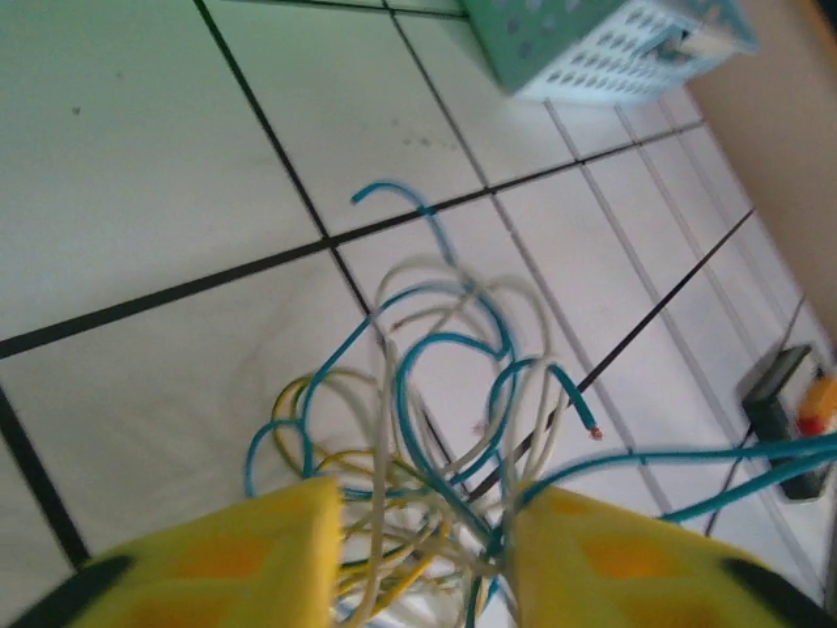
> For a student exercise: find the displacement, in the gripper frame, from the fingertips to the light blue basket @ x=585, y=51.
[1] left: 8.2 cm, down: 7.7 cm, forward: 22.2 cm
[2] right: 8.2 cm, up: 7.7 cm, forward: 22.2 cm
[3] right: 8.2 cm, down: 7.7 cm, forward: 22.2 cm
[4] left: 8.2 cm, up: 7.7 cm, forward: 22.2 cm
[2]
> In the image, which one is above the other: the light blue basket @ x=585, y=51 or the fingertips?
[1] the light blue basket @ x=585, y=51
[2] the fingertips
[1]
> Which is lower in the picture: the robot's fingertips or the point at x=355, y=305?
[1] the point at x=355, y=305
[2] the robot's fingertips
[2]
